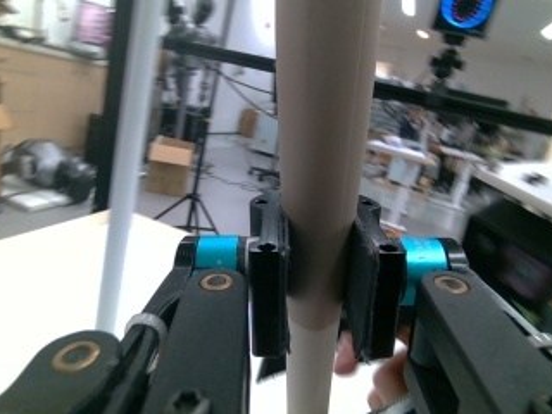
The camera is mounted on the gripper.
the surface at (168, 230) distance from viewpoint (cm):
65.4
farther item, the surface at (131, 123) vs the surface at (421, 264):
surface at (131, 123)
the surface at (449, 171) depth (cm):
421.3
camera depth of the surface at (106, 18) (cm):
320.9
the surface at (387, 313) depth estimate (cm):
8.1
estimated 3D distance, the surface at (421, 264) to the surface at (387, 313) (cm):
1.3
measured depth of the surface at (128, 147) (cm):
28.5
